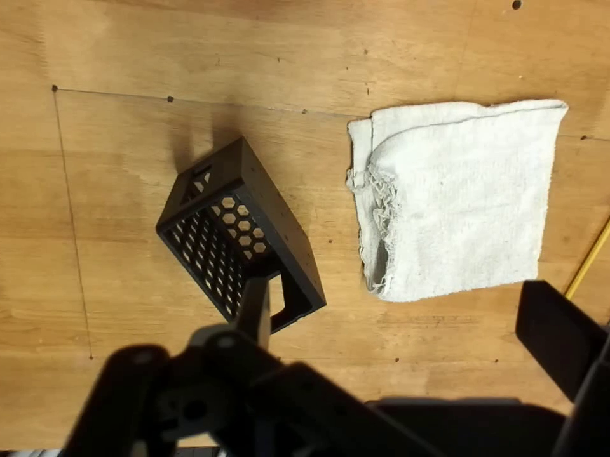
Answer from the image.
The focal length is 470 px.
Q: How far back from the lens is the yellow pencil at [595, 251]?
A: 56.4 cm.
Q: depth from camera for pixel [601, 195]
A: 53.8 cm.
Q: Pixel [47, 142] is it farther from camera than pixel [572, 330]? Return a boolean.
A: True
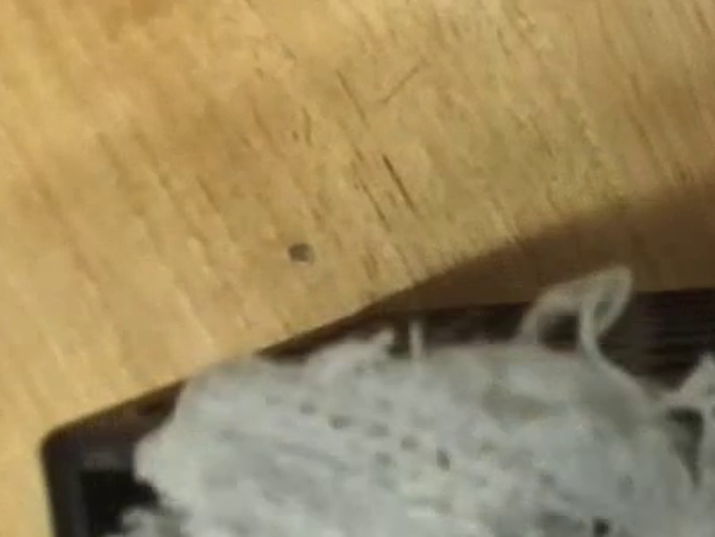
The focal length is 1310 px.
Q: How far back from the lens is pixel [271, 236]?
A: 27.0 cm.
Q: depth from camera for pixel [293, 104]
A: 26.7 cm.
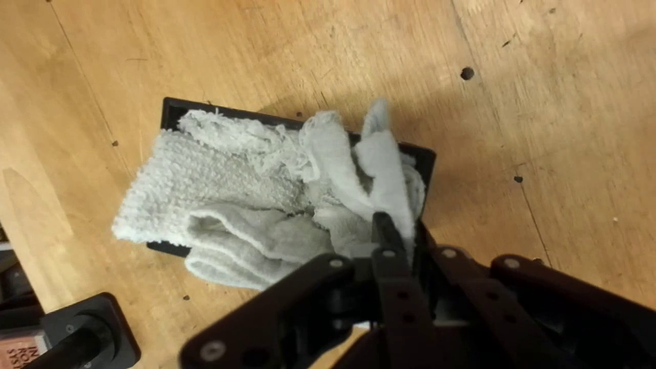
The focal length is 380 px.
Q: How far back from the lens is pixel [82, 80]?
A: 33.3 cm.
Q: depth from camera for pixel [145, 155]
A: 33.5 cm.
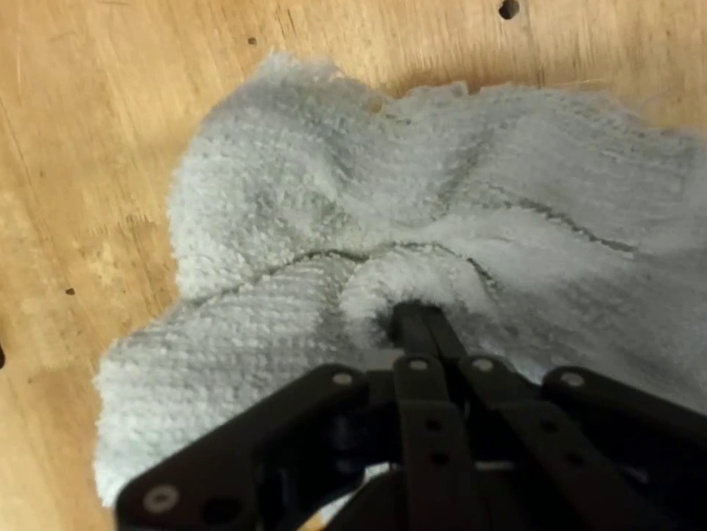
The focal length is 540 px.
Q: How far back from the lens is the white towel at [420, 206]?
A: 16.7 cm.
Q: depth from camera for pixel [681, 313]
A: 15.6 cm.
